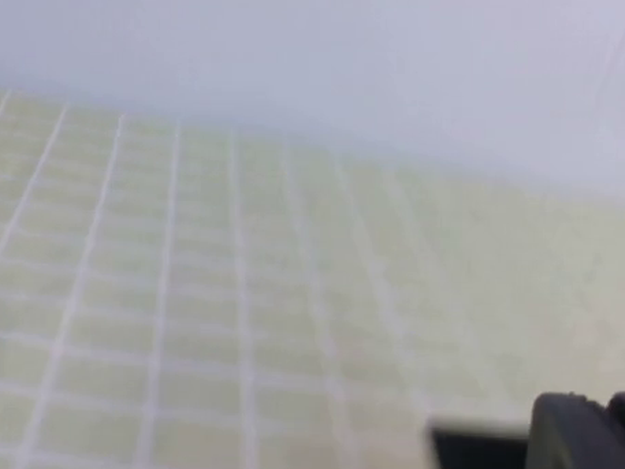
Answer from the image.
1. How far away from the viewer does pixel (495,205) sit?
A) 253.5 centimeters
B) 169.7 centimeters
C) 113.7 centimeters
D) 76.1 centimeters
D
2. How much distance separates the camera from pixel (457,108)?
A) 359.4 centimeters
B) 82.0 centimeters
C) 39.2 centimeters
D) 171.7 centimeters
B
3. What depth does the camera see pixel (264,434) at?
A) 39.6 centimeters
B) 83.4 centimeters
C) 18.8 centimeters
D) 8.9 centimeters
A
